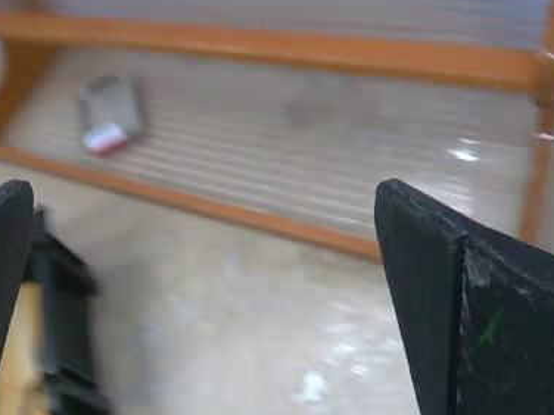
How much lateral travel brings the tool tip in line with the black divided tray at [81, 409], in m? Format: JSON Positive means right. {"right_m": -0.073}
